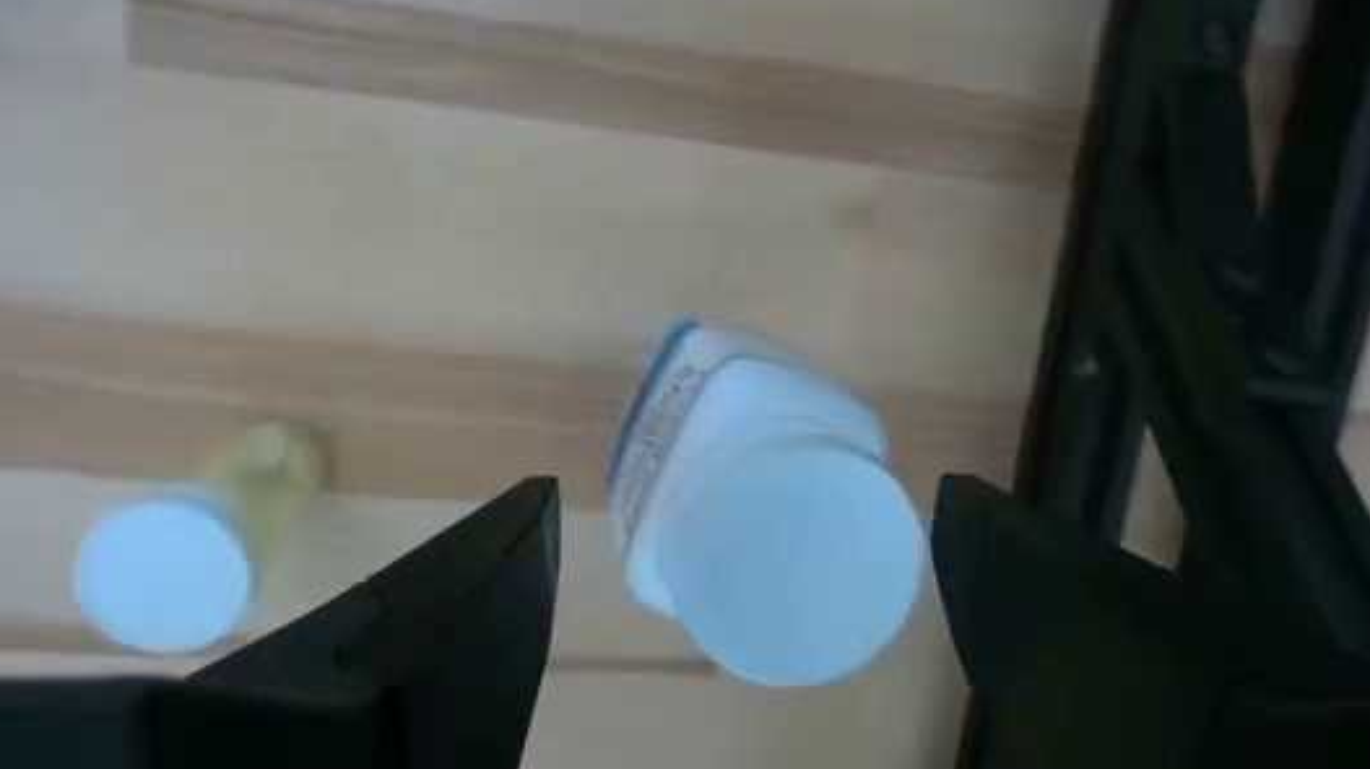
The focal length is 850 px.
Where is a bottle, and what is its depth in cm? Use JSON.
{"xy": [175, 554], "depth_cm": 14.9}
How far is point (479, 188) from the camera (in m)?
0.200
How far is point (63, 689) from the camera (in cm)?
3.6
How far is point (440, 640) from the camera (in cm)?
6.6
